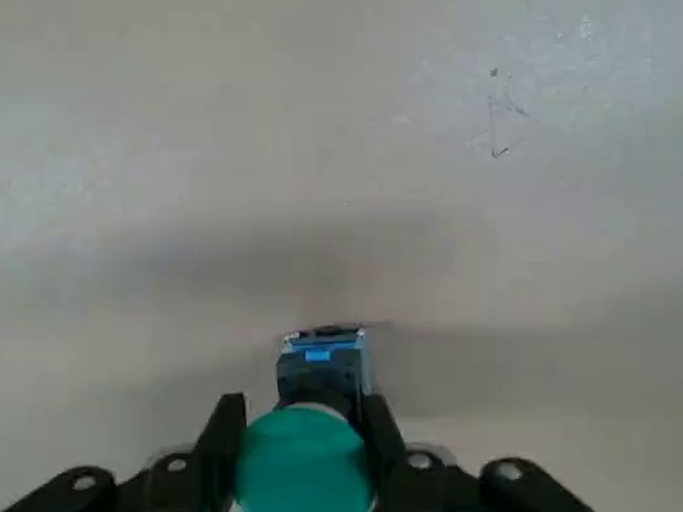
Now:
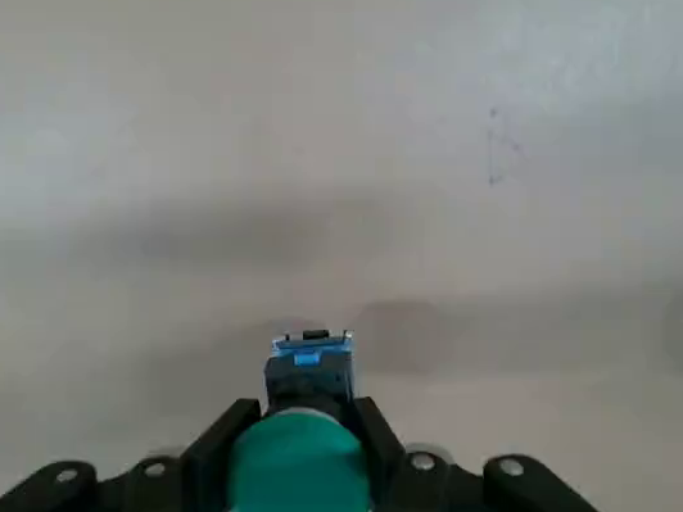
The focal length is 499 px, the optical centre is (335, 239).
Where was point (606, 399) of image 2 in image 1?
[650, 421]
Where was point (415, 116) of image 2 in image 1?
[404, 76]
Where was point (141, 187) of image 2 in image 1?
[91, 169]
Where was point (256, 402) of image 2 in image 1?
on the gripper
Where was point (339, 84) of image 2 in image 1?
[314, 41]
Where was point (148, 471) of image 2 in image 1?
on the gripper
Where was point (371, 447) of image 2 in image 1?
on the gripper
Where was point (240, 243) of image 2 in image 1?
[204, 232]
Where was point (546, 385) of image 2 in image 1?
[573, 403]
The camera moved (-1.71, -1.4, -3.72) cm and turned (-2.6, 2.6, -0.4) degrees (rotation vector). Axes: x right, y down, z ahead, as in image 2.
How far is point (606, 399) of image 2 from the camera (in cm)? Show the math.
Same point in image 1: (650, 421)
Lens distortion: small
Corrected for the turn = (650, 421) rotated by (2.6, -2.6, 0.4) degrees = (614, 393)
Shift in x = 614 - 606 = 8 px, too small to triangulate
Depth by eye: about 23.5 cm
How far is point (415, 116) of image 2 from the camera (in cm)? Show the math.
Same point in image 1: (404, 76)
Lens distortion: small
Corrected for the turn = (404, 76) rotated by (2.6, -2.6, 0.4) degrees = (383, 52)
Shift in y = 52 - 116 = -64 px
Pixels from centre = 52 - 239 = -187 px
Depth = (focal length * move down - pixels from centre * move ahead) / shift = (499 * (-1.4) - (-187) * (-3.72)) / (-64) = (-698.6 - 695.64) / (-64) = -1394.24 / (-64) = 21.8 cm
